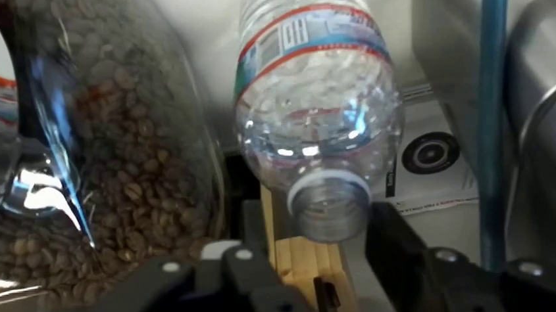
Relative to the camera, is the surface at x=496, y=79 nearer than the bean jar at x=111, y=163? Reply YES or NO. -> YES.
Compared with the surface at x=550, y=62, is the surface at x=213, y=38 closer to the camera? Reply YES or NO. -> NO.
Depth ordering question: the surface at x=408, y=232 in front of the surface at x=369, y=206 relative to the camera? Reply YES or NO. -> YES.
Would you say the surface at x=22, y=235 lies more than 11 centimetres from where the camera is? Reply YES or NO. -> YES.
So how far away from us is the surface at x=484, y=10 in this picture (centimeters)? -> 19.1
